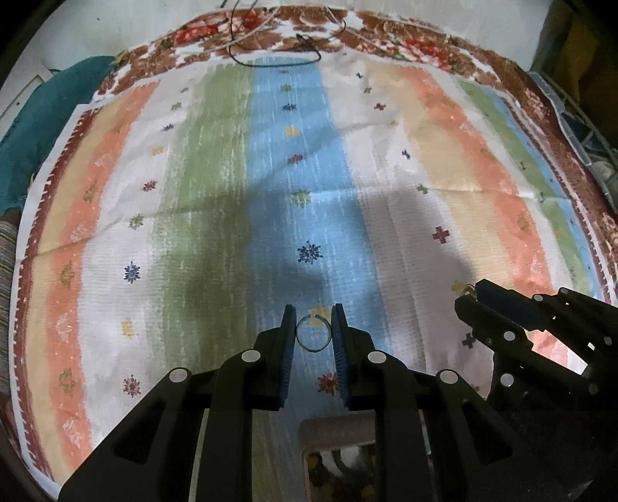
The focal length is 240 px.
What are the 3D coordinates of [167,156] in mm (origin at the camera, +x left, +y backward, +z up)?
(195, -254, 131)

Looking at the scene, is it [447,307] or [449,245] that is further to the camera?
[449,245]

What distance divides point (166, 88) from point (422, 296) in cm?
56.5

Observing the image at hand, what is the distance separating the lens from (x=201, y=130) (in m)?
0.273

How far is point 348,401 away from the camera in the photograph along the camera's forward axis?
0.066 meters

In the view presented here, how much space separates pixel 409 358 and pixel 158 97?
1.864 feet

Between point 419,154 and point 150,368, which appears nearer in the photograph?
point 150,368

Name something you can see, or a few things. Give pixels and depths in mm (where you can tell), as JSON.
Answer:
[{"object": "striped cloth", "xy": [216, 185], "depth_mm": 240}, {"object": "brown jewelry box", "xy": [340, 455], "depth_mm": 147}, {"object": "wire basket", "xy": [591, 131]}, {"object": "thin dark cord necklace", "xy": [277, 54]}, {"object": "thin silver ring", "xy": [313, 333]}, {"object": "teal cushion", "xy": [34, 128]}]

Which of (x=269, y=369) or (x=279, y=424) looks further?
(x=279, y=424)

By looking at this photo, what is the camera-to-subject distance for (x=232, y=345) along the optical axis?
0.180m

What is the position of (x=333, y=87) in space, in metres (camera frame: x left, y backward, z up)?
(-0.034, -0.328, 0.282)

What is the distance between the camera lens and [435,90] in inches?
14.77

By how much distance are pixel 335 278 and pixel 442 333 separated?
0.117 meters

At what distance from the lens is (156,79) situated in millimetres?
341

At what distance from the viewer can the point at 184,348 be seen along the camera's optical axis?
173 millimetres

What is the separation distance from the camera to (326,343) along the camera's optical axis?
18.9cm

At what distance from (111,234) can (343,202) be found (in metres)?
0.274

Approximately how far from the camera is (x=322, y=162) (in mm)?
256
